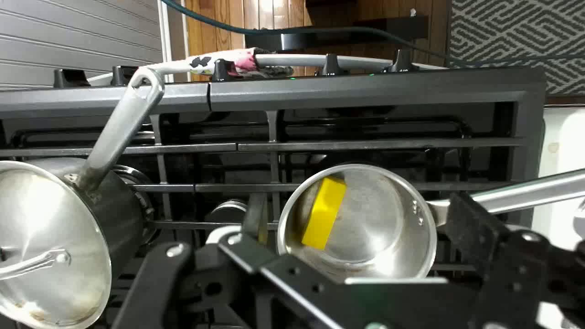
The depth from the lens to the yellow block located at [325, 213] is 0.379m.
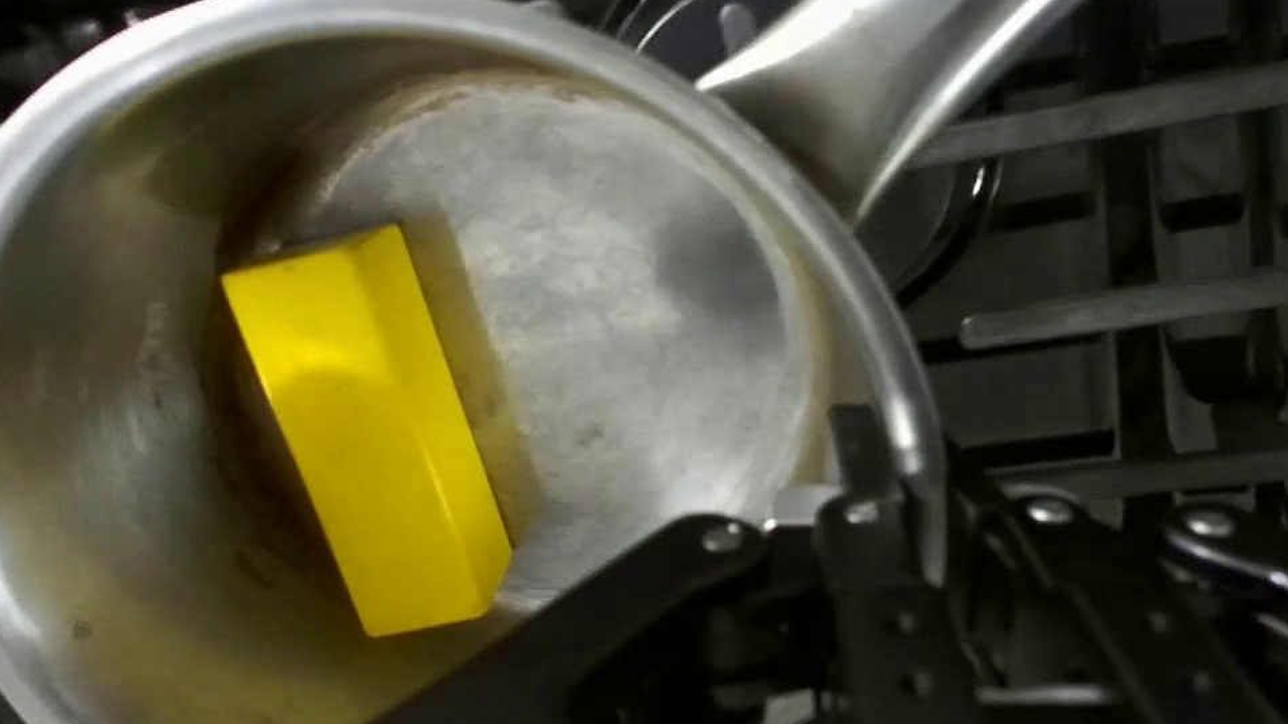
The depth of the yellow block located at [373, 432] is 0.199m.
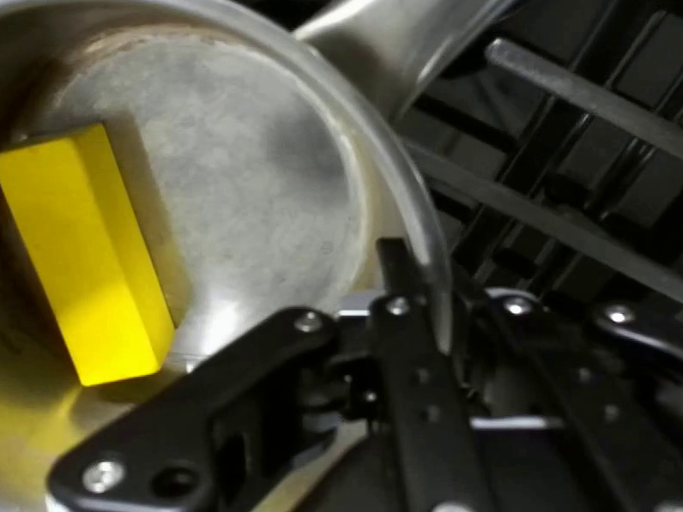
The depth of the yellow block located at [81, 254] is 0.204m.
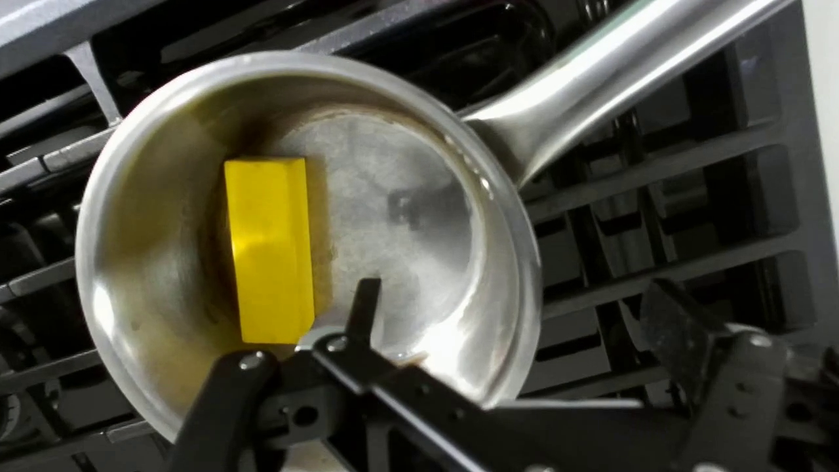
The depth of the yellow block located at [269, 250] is 0.207m.
